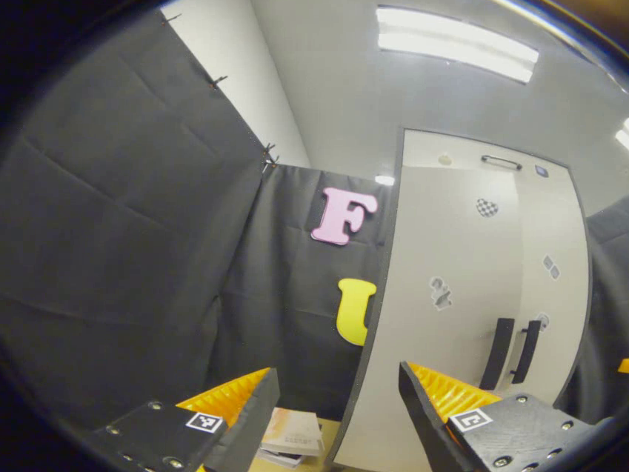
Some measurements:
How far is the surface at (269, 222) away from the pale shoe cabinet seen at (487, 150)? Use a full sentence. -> The segment joining the surface at (269, 222) and the pale shoe cabinet seen at (487, 150) has a length of 97.3 centimeters.
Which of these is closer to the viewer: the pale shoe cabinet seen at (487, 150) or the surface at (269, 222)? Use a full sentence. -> The nearer to the camera, of the pale shoe cabinet seen at (487, 150) and the surface at (269, 222), is the pale shoe cabinet seen at (487, 150).
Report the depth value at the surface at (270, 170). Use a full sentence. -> The camera sees the surface at (270, 170) at a depth of 128.9 centimeters.
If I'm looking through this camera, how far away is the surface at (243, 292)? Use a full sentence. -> The z-distance from the camera to the surface at (243, 292) is 99.4 centimeters.
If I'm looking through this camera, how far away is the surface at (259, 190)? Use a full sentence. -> The image puts the surface at (259, 190) at a depth of 122.9 centimeters.
